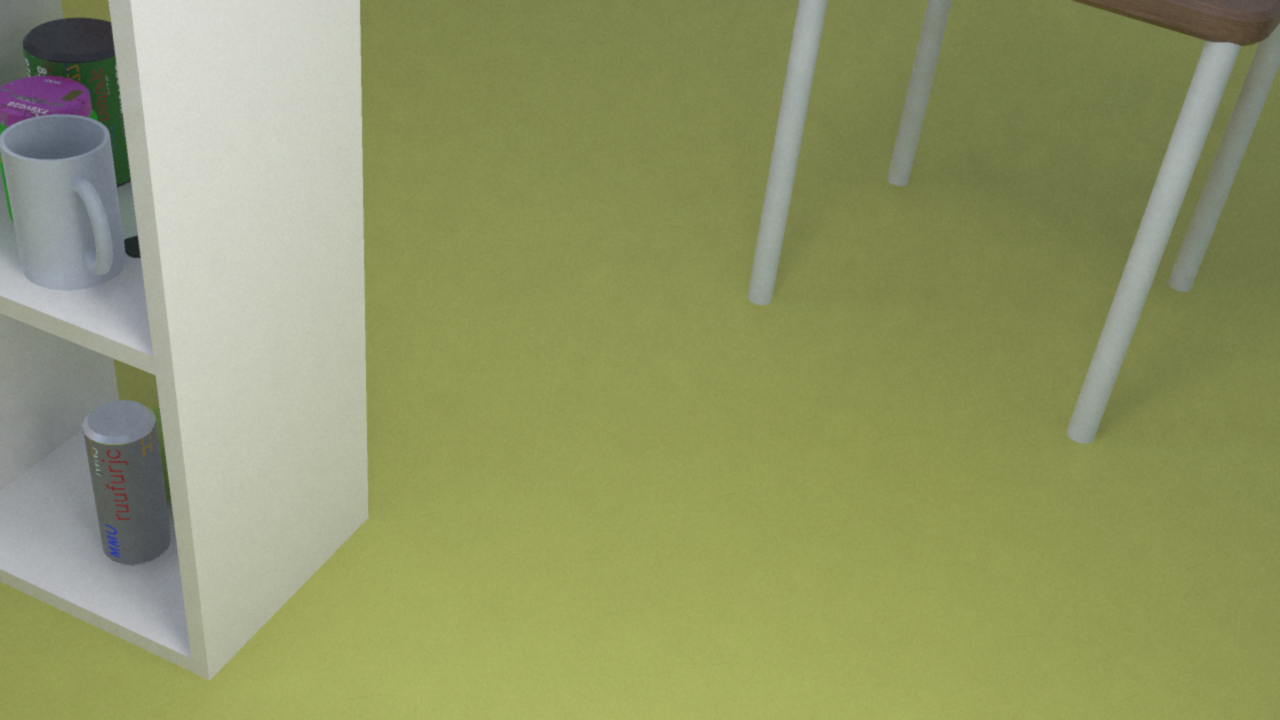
Input: Please verify whether the lens is less than 400 mm from the can at pixel (127, 481). (yes/no)
Output: no
Input: Please verify whether the lens is less than 2000 mm from the mug at pixel (64, 201). (yes/no)
Output: yes
Input: Please verify whether the lens is less than 3000 mm from point (155, 502). (yes/no)
Output: yes
Input: Please verify whether the lens is less than 1000 mm from point (234, 69). (yes/no)
Output: yes
Input: Please verify whether the lens is less than 2000 mm from point (139, 486). (yes/no)
Output: yes
Input: Please verify whether the lens is less than 3000 mm from point (75, 433). (yes/no)
Output: yes
